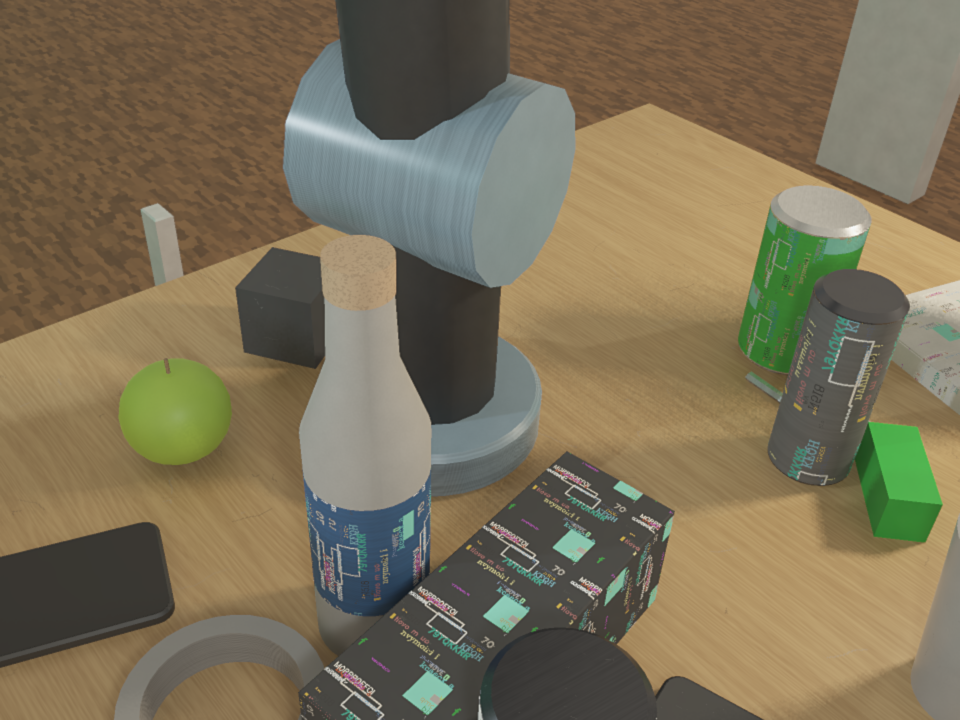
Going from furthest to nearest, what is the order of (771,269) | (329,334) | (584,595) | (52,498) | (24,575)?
(771,269)
(52,498)
(24,575)
(584,595)
(329,334)

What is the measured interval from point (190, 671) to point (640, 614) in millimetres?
238

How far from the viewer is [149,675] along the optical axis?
1.590 feet

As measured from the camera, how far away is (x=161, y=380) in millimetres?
600

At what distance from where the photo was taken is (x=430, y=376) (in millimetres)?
594

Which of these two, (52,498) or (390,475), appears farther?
(52,498)

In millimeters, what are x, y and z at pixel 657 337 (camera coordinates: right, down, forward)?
(133, -17, 757)

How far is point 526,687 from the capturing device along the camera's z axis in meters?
0.375

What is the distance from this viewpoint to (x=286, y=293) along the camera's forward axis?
0.686 metres

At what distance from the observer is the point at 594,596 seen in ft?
1.545

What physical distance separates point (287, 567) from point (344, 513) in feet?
0.444

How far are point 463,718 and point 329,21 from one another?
12.124 ft

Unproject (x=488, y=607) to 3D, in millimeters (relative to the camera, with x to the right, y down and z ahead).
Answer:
(4, 114, 463)

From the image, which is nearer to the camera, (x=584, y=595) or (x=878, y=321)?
(x=584, y=595)

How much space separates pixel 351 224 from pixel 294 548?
0.623 feet

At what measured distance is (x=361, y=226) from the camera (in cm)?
53.8

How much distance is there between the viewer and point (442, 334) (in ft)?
1.890
